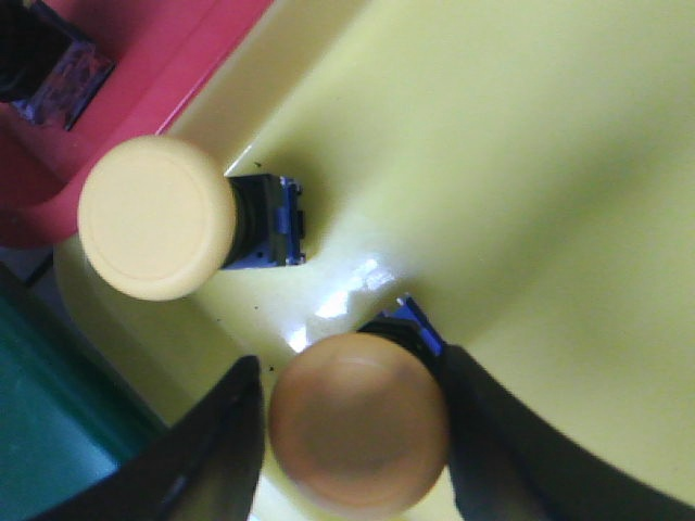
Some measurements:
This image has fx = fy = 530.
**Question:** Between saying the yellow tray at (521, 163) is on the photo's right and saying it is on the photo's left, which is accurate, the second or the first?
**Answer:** the first

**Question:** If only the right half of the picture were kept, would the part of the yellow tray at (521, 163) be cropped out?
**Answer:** no

